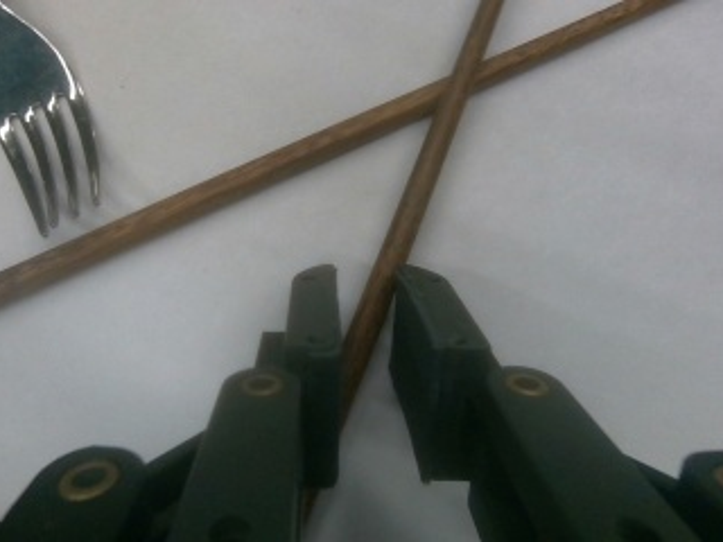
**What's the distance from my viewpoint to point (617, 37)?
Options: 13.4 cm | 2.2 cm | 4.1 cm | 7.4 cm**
13.4 cm

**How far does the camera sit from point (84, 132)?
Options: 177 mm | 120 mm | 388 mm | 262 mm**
120 mm

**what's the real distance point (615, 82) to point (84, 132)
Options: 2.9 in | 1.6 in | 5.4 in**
5.4 in

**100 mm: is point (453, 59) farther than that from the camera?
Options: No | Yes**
Yes

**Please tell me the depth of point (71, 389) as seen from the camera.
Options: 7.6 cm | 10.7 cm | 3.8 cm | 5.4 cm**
10.7 cm

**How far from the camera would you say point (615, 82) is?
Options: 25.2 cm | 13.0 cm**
13.0 cm

